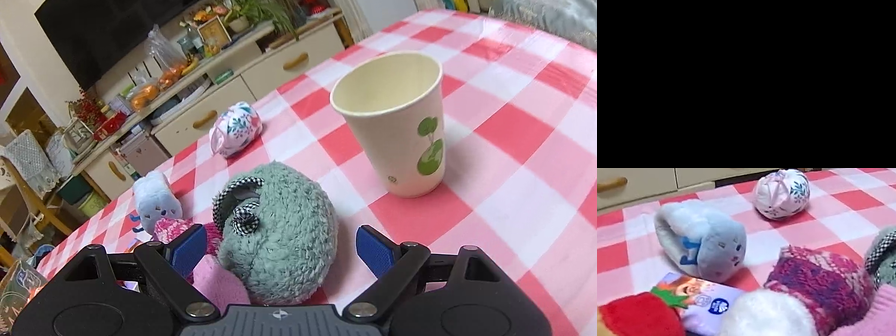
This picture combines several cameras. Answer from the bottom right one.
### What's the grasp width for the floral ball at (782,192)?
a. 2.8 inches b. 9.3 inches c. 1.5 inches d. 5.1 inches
a

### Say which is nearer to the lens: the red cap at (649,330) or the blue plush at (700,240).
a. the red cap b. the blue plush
a

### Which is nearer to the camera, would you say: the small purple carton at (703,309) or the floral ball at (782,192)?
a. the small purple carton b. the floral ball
a

